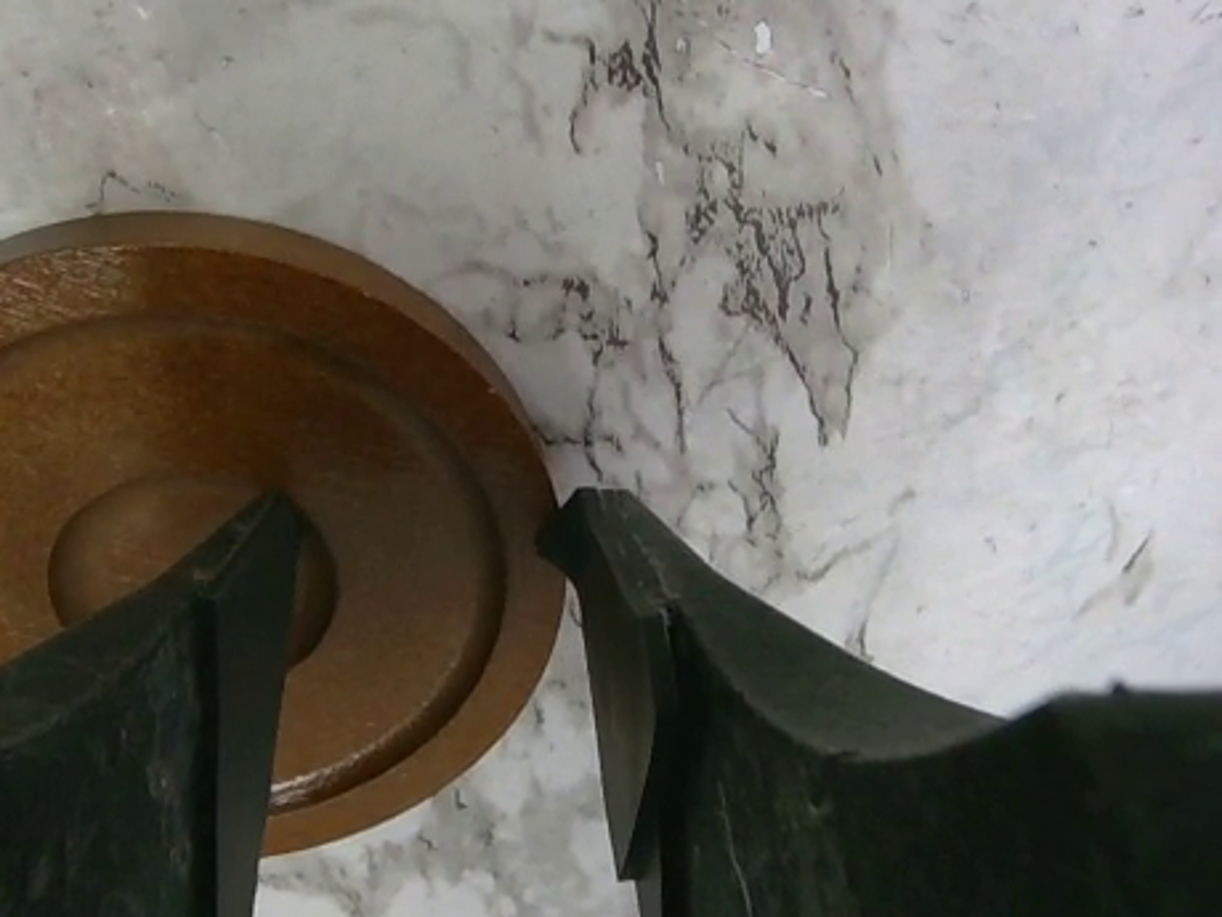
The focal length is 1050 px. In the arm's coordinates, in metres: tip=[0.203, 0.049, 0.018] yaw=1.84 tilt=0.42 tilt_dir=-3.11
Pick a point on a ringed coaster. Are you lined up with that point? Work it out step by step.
Ringed coaster: at (65, 410)
Spot straight below the gripper: (437, 503)
Error right in the picture ≈ -0.049 m
Error up in the picture ≈ 0.018 m
Picture right, in the arm's axes = (cos(yaw), sin(yaw)) = (cos(1.84), sin(1.84)) = (-0.266, 0.964)
Picture up, in the arm's axes = (-sin(yaw), cos(yaw)) = (-0.964, -0.266)
Move = error right × picture right + error up × picture up = -0.049 × (-0.266, 0.964) + 0.018 × (-0.964, -0.266) = (-0.004, -0.052) m
Target = tip + move = (0.203, 0.049) + (-0.004, -0.052) = (0.199, -0.003) m
Length of the move = √((-0.004)² + (-0.052)²) = 0.052 m
Lined up (within 0.02 m)? 0.052 ≥ 0.02, so no
